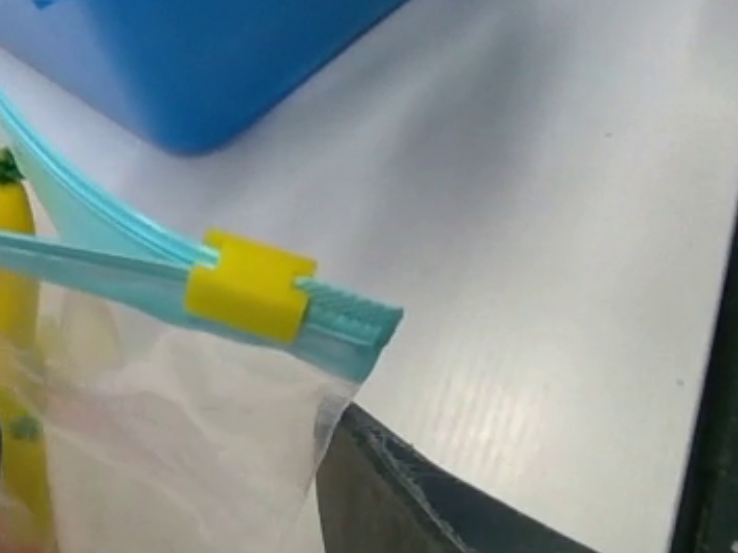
I'd like the distance from the camera to the point at (119, 15). Answer in cm. 34.4
In terms of distance from the camera, by what margin does the point at (562, 69) exceed the point at (655, 271)? Answer in cm. 8.0
Give an estimate of the distance between the point at (539, 441) and the point at (119, 15). Answer in cm. 22.0
Along the viewing direction, how far away is the point at (479, 19)? Answer in cm. 46.4
What is the distance between the camera and the point at (306, 547)? Answer in cm. 29.8
Depth of the point at (437, 406) from the viewer? Answer in cm. 32.6
